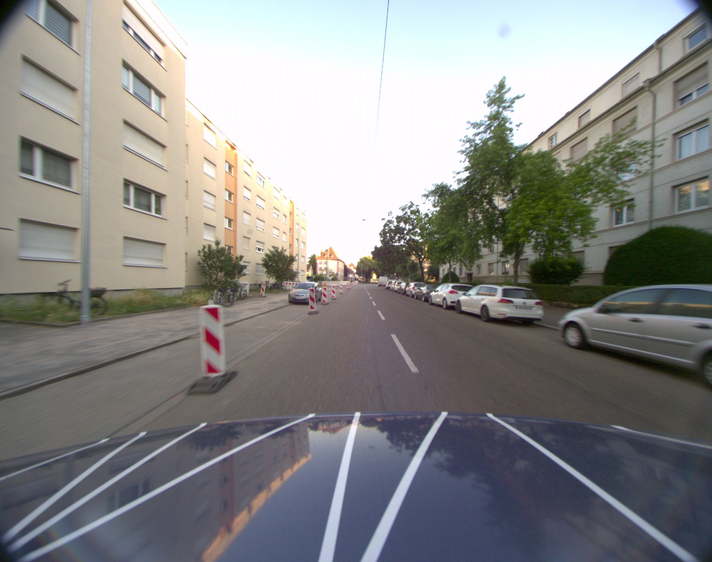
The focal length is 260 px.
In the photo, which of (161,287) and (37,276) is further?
(161,287)

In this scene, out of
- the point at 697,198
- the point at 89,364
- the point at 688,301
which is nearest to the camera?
the point at 688,301

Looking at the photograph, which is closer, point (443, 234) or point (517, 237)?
point (517, 237)

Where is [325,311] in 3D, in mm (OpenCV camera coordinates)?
(-1733, 1706, 14381)

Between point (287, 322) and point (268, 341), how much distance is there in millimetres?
3270

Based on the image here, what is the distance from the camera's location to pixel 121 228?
12163mm

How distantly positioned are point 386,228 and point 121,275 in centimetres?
3588

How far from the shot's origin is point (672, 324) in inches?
156

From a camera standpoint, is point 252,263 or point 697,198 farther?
point 252,263

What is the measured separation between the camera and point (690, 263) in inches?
380

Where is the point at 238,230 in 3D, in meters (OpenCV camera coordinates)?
(-12.23, -5.21, 26.99)

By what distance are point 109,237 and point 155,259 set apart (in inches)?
105

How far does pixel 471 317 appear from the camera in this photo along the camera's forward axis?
11970 millimetres

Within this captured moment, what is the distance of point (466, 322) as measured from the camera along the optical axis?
33.1 ft

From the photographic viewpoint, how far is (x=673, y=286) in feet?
32.0

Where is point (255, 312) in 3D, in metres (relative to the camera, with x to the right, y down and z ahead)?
(-4.99, 1.57, 12.83)

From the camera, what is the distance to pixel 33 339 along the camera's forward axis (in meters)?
6.59

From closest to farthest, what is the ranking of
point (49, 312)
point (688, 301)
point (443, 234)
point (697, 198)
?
point (688, 301), point (49, 312), point (697, 198), point (443, 234)

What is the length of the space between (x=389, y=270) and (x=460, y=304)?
5632 centimetres

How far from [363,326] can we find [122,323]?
838cm

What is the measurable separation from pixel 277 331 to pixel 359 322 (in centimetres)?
332

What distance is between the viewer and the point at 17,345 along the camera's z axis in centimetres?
608

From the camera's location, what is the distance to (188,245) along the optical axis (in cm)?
1988
